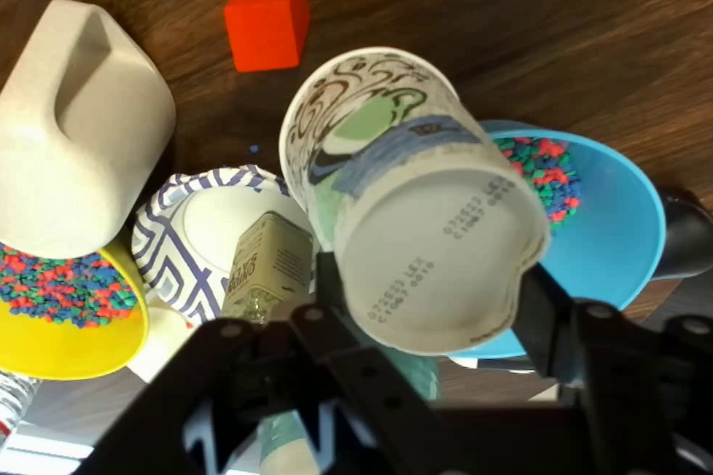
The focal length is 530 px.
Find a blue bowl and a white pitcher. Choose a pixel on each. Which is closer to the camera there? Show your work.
Blue bowl: pixel (605, 250), depth: about 32.7 cm
White pitcher: pixel (51, 164), depth: about 23.8 cm
Depths: 23.8 < 32.7
Closer to the camera: white pitcher
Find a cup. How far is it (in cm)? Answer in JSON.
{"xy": [417, 200], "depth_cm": 14.7}
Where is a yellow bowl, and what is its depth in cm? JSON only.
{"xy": [57, 352], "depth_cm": 42.5}
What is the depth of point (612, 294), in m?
0.323
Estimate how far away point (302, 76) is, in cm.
31.1
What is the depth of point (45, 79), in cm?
23.5
